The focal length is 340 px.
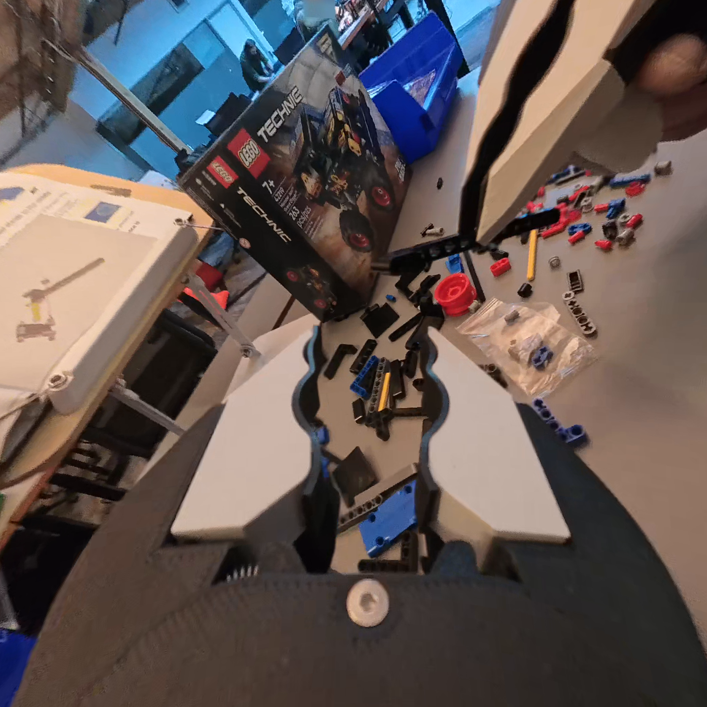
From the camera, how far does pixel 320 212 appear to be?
1.120 ft

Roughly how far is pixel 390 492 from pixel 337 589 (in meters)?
0.192

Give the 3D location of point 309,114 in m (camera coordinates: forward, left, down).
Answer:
(0.352, 0.041, -0.237)

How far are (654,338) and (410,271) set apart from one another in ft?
0.490

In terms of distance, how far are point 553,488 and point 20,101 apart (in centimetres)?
809.6

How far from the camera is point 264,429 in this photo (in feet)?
0.278

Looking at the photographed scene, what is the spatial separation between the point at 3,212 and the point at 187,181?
208 mm

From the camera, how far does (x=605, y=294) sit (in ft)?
0.685

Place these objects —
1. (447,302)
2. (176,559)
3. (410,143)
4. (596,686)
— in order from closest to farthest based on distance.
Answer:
1. (596,686)
2. (176,559)
3. (447,302)
4. (410,143)

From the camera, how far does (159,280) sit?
32.9cm

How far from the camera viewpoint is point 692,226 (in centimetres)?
19.6

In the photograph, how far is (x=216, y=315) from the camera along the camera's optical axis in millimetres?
433

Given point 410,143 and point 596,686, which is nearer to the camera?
point 596,686

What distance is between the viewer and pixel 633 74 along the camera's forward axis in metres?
0.108

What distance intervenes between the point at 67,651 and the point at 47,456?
0.848 feet

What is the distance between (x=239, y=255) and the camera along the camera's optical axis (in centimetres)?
424.2

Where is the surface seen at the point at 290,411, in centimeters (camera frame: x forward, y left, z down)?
(9.0, 1.6, 1.5)

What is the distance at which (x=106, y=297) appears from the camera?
306 mm

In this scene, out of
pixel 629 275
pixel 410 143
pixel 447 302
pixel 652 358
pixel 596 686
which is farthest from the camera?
pixel 410 143

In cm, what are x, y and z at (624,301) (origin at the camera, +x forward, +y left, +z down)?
(19.8, -16.5, -3.1)

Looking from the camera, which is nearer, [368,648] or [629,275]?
[368,648]

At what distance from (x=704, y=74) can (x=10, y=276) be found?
457 millimetres
